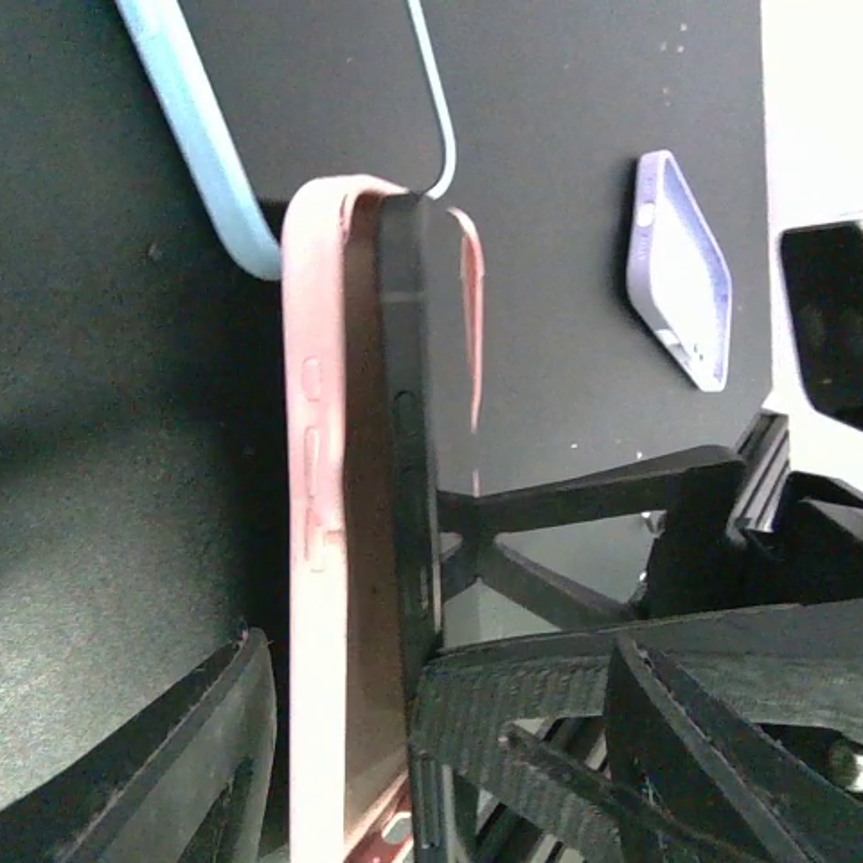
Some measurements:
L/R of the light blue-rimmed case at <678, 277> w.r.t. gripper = right
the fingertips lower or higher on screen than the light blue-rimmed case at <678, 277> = lower
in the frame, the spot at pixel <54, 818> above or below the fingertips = below
